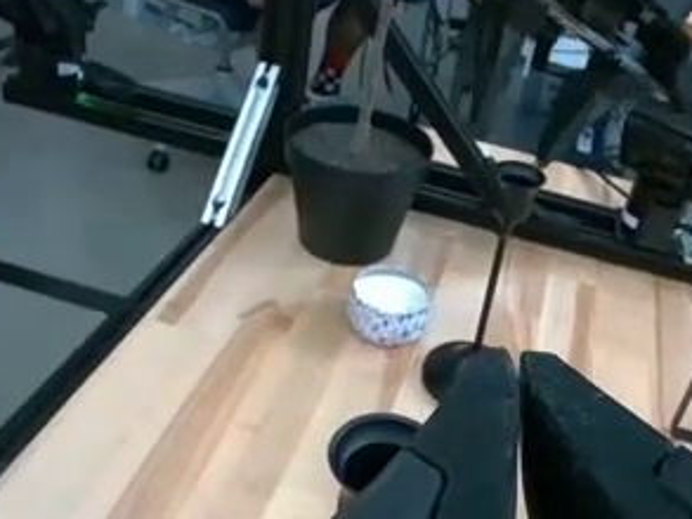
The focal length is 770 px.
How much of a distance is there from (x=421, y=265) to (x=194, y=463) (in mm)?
269

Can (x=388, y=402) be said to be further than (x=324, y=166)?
No

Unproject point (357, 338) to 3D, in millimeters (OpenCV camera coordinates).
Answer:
(10, 57, 567)

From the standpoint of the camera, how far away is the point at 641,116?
0.64 m

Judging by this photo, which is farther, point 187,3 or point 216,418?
point 187,3

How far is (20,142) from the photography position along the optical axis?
95.23 inches

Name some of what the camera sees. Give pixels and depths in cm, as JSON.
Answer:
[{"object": "plant pot", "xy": [355, 194], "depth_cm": 59.5}]

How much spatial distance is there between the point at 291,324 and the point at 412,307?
0.09 metres

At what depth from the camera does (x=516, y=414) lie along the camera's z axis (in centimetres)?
8.3

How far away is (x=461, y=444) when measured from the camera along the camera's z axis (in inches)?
2.96

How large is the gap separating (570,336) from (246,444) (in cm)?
26.9

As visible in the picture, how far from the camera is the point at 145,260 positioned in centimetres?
200.2

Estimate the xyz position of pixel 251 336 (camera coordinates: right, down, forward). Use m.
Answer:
(-0.064, 0.054, 0.558)

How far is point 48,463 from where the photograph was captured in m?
0.45

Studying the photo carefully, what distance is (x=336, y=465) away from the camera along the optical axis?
0.21 metres

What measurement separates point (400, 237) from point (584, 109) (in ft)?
0.90

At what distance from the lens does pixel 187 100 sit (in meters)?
0.80

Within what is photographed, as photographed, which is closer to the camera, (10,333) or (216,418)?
(216,418)
